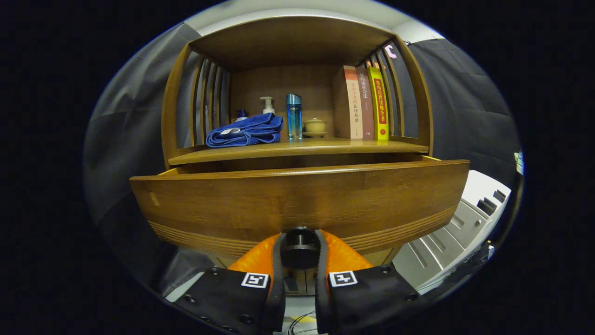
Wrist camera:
Find the white pump bottle. Give the pixel, then the depth in cm. (Use 'null' if it's out of view.)
=> x=267, y=105, 51.4 cm
Along the viewing direction, how far away is the small lidded cup? (Use 'null' if it's out of view.)
=> Approx. 49.5 cm
Locate a wooden cabinet with one point. (Use 'null' if it's out of view.)
=> x=298, y=92
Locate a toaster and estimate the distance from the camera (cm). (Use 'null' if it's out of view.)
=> null
